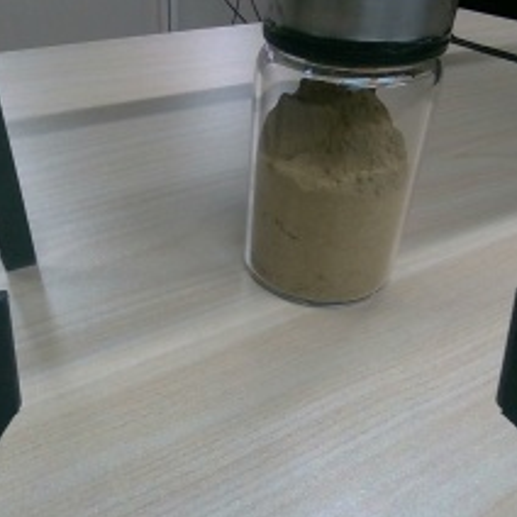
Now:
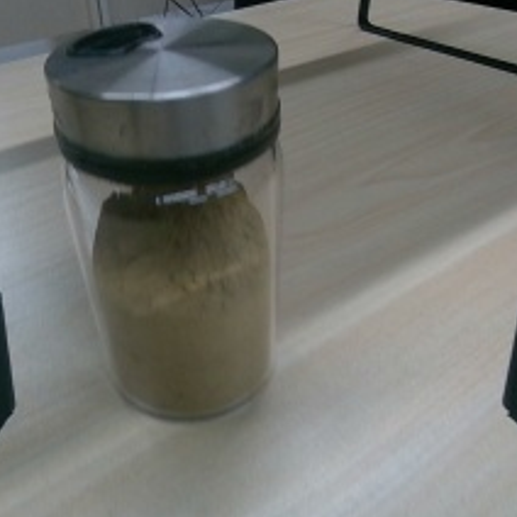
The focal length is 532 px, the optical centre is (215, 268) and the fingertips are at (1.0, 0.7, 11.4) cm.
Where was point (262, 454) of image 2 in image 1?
[381, 337]
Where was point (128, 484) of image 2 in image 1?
[269, 344]
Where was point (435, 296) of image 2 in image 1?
out of view
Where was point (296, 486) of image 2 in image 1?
[399, 367]
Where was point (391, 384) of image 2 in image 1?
[495, 300]
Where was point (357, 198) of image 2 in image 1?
[449, 166]
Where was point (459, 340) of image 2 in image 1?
out of view
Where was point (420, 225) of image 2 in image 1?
[512, 191]
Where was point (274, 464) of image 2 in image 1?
[392, 345]
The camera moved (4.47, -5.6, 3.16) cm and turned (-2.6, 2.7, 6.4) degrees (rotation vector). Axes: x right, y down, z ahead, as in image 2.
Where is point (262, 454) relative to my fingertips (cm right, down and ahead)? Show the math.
Same point in image 1: (381, 337)
Lens distortion: small
Corrected for the turn = (381, 337) rotated by (2.6, -2.7, -6.4) degrees = (358, 295)
Disparity in y = 295 - 454 = -159 px
Pixels from centre = 295 - 268 = 27 px
Depth = (focal length * move down - pixels from centre * move ahead) / disparity = (532 * (-5.6) - 27 * 3.16) / (-159) = (-2979.2 - 85.32) / (-159) = -3064.52 / (-159) = 19.3 cm
Right of the camera = (x - centre x) * depth / focal length = (262 - 215) * 19.3 / 532 = 1.7 cm
Down from the camera = (y - centre y) * depth / focal length = (454 - 268) * 19.3 / 532 = 6.7 cm
Offset = (right, down, depth) - fingertips = (1.7, 6.7, 19.3) - (1.0, 0.7, 11.4) = (0.7, 6.0, 7.9) cm
Would the fingertips close on that exact spot? no
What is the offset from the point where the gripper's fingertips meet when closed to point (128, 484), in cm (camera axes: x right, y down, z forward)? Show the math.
Same point in image 1: (269, 344)
Lens distortion: small
Corrected for the turn = (269, 344) rotated by (2.6, -2.7, -6.4) degrees = (250, 314)
Disparity in y = 314 - 484 = -170 px
Pixels from centre = 314 - 268 = 46 px
Depth = (focal length * move down - pixels from centre * move ahead) / disparity = (532 * (-5.6) - 46 * 3.16) / (-170) = (-2979.2 - 145.36) / (-170) = -3124.56 / (-170) = 18.4 cm
Right of the camera = (x - centre x) * depth / focal length = (128 - 215) * 18.4 / 532 = -3.0 cm
Down from the camera = (y - centre y) * depth / focal length = (484 - 268) * 18.4 / 532 = 7.5 cm
Offset = (right, down, depth) - fingertips = (-3.0, 7.5, 18.4) - (1.0, 0.7, 11.4) = (-4.0, 6.8, 7.0) cm
Would the fingertips close on that exact spot? no
